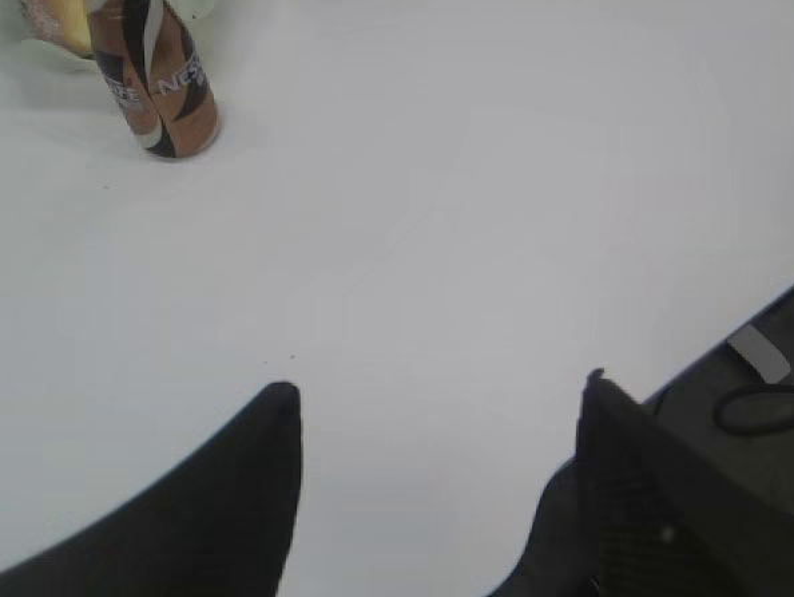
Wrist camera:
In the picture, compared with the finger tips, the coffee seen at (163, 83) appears higher.
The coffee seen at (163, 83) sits 347 millimetres from the gripper's fingertips.
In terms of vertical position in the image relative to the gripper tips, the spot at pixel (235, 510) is further down.
